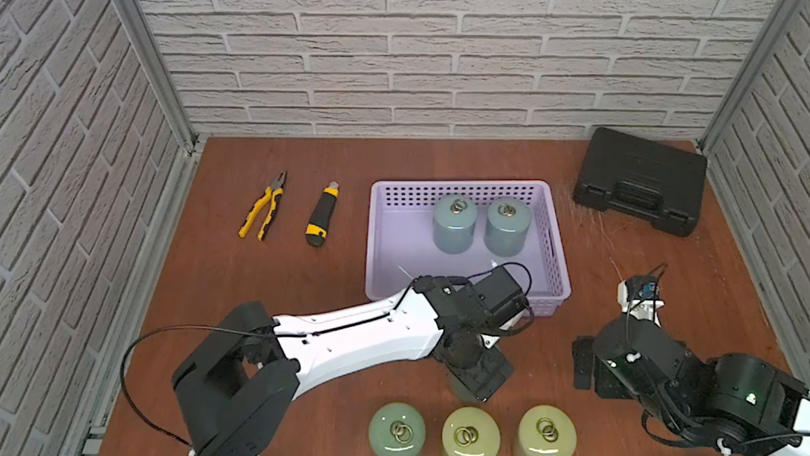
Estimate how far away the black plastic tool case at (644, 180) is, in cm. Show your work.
True size ≈ 24.2 cm
Opposite edges: (586, 160), (703, 199)
Size in pixels = √((703 - 586)² + (199 - 160)²) = 123 px
Focal length ≈ 550 px
Depth = focal length · true size / size in pixels = 550 · 24.2 / 123 = 108.2 cm
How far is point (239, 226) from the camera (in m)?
1.063
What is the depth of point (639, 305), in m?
0.625
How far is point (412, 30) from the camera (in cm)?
106.1
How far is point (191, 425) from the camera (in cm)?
46.9
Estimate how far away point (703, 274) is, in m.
1.022
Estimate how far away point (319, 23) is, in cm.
104.5
